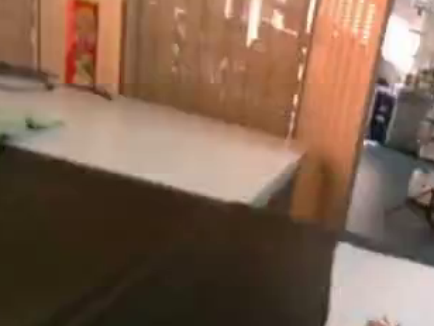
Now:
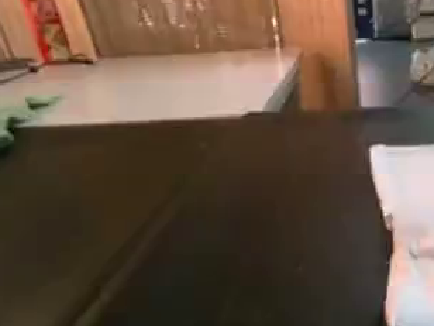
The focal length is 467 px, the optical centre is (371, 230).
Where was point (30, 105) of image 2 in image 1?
[28, 125]
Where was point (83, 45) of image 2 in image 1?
[109, 80]
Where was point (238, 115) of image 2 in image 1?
[225, 200]
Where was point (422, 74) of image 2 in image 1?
[418, 192]
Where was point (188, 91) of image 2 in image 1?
[188, 156]
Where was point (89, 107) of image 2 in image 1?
[86, 144]
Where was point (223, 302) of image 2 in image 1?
out of view
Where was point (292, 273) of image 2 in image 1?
out of view
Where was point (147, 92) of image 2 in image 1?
[149, 145]
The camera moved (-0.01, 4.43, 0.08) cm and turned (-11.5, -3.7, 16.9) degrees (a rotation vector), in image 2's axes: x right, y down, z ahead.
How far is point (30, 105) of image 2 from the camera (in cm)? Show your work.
In image 1: (28, 125)
Lens distortion: too large to triangulate
Estimated depth: about 75.1 cm
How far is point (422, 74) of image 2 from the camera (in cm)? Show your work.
In image 1: (418, 192)
Lens distortion: small
Corrected for the turn = (418, 192) rotated by (11.5, 3.7, -16.9) degrees = (423, 78)
Disparity in y = 78 - 74 = 4 px, too small to triangulate
Estimated depth: about 385.5 cm
